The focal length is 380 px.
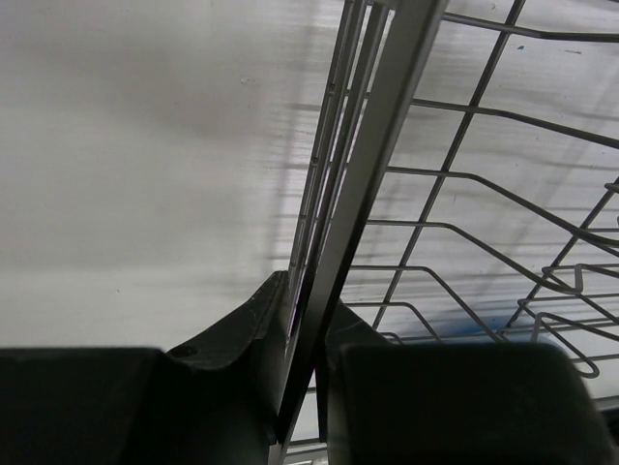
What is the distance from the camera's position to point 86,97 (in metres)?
0.147

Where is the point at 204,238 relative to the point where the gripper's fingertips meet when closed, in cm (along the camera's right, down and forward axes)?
(-5.2, -1.6, 5.4)

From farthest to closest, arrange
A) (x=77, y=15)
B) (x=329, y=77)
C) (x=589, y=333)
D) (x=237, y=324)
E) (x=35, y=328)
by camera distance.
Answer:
(x=589, y=333) → (x=35, y=328) → (x=329, y=77) → (x=77, y=15) → (x=237, y=324)

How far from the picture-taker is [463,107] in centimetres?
18.0

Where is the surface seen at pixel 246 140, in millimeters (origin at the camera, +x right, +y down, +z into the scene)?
(-30, -44, 171)

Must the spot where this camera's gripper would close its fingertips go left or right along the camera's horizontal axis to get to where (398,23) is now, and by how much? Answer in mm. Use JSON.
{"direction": "right", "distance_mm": 18}

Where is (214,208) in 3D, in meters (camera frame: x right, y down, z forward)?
(-0.050, -0.015, 0.192)

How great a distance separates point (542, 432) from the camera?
0.030 metres

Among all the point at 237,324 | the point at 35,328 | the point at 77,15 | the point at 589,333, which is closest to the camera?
the point at 237,324

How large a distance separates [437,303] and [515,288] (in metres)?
0.066

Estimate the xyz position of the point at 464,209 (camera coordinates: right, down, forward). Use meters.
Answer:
(0.091, -0.017, 0.226)

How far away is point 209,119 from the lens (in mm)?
162

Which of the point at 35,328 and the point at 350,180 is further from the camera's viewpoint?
the point at 35,328

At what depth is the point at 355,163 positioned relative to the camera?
6.3 cm

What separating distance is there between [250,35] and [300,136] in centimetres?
4.7

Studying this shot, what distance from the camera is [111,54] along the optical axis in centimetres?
13.9

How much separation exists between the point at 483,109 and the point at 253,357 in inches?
6.71

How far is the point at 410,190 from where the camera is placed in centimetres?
20.9

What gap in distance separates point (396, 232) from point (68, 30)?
7.14 inches

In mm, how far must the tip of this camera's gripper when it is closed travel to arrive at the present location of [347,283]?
106

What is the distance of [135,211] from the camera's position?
0.184m

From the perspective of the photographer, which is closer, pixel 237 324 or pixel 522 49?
pixel 237 324

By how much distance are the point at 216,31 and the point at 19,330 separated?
20.7 centimetres

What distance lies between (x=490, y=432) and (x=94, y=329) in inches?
10.08

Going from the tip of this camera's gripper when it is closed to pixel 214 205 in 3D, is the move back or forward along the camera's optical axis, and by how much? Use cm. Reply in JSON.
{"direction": "forward", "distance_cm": 4.1}

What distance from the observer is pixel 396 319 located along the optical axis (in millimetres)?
290

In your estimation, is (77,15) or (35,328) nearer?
(77,15)
